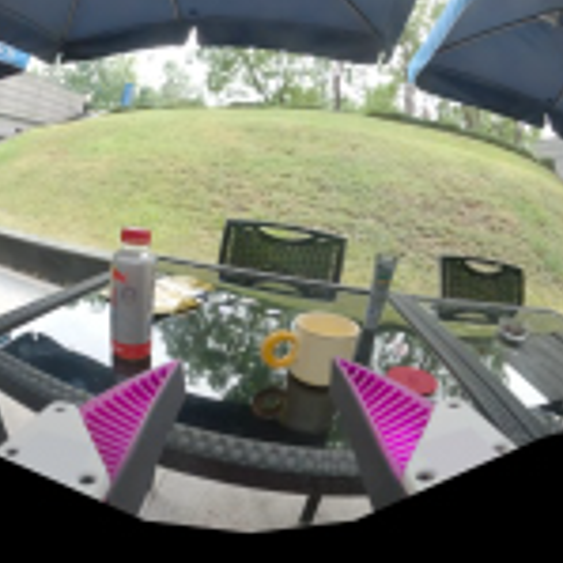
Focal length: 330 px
What's farther from the viewpoint: the grassy slope located at 281,160 or the bottle located at 134,296?
=> the grassy slope
Say the depth of the small dark saucer located at 273,394.
=> approx. 0.41 m
Which is at less depth: the spot at pixel 409,251 or the pale yellow mug located at 323,341?
=> the pale yellow mug located at 323,341
Depth to the spot at pixel 209,221, please.
=> approx. 3.50 m
Looking at this photo, what's the depth of the spot at pixel 511,285?
=> approx. 1.17 m
What's the as-the-crow-flies distance from the pale yellow mug located at 323,341 to the grassy slope located at 281,160?
=> approx. 4.22 m
Would the spot at pixel 462,213 be more than 1.6 m from the camera in this shot?
=> yes
What's the distance to the spot at pixel 255,406 from the camera position?
=> approx. 0.38 m
